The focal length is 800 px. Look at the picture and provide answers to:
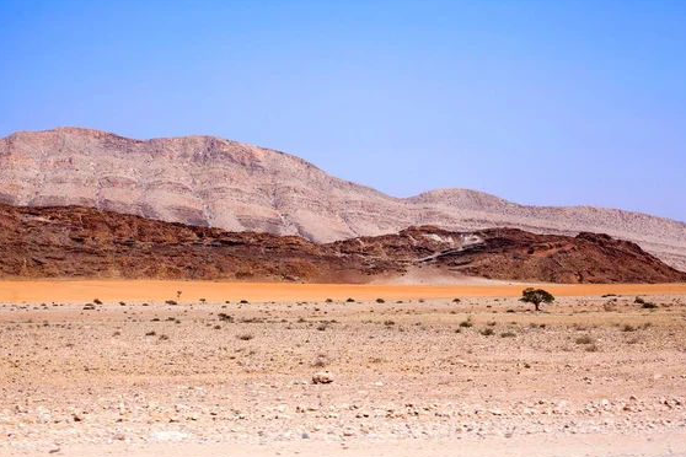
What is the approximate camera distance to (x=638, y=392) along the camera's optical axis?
14.2 metres

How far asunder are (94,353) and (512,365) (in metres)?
10.5

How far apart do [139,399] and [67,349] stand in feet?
29.9

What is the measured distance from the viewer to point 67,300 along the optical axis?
55.3 metres

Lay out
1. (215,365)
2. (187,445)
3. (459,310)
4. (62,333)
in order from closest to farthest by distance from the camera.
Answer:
(187,445) → (215,365) → (62,333) → (459,310)

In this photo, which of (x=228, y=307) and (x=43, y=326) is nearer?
(x=43, y=326)

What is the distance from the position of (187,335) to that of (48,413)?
14214mm

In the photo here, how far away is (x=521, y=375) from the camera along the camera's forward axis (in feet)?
53.9

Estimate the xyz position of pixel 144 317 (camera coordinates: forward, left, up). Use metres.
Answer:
(37.05, 9.14, -4.10)

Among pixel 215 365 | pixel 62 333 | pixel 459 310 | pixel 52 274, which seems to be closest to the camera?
pixel 215 365

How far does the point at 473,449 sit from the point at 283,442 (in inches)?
92.7

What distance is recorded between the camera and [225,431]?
10.7 meters

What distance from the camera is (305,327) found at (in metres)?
30.2

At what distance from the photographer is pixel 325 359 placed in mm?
19240

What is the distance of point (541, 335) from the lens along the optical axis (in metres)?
26.1

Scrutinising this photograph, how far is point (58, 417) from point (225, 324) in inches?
800

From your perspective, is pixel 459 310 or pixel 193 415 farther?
pixel 459 310

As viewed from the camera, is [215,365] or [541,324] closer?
[215,365]

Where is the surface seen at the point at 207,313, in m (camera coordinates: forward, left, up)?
(40.80, 6.89, -4.33)

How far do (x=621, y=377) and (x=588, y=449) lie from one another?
6.79 m

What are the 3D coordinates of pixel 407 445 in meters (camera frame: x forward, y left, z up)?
(9.96, -0.80, -2.69)

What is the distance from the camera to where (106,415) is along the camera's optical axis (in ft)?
38.3

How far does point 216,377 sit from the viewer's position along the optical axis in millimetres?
16086
